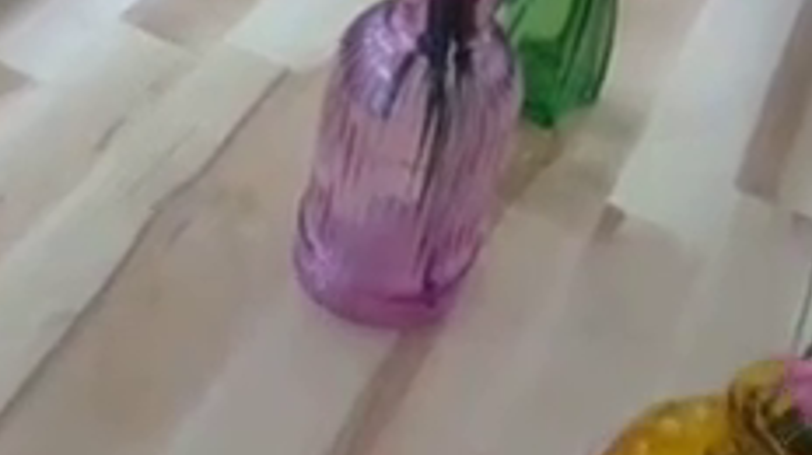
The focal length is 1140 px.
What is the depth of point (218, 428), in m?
0.36
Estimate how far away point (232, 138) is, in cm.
44.5
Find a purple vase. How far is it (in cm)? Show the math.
Location: (425, 82)
Edges: (324, 117), (504, 159)
Apparent size = √((504 − 324)² + (159 − 117)²) = 185 px
Physical size ≈ 5.8 cm
Distance from the camera = focal length × physical size / apparent size = 1140 × 5.8 / 185 = 35.7 cm
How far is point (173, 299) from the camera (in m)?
0.39
